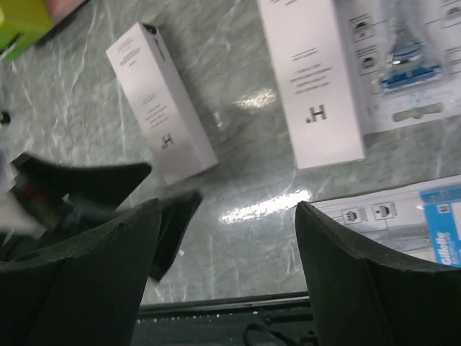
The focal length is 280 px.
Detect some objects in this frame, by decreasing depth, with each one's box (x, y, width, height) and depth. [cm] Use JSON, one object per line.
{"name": "white rectangular box", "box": [107, 23, 111, 161], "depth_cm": 29.6}
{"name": "white rectangular box", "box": [258, 0, 108, 169], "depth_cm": 22.8}
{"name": "blue razor blister pack", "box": [420, 186, 41, 81], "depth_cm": 22.5}

